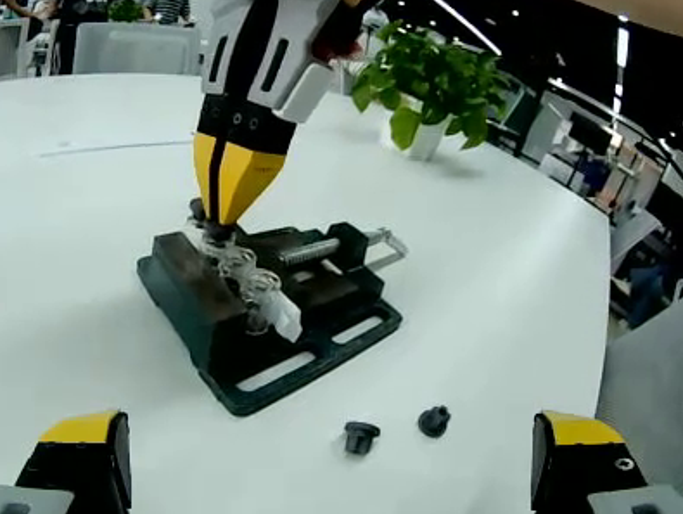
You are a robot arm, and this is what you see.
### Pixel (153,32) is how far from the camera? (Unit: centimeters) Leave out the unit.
97.6

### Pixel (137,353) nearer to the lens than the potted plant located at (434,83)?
yes

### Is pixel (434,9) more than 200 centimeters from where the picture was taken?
yes

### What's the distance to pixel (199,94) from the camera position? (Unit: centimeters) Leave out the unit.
76.0

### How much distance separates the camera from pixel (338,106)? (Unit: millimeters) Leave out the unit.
1139

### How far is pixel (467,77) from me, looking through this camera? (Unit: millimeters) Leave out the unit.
674

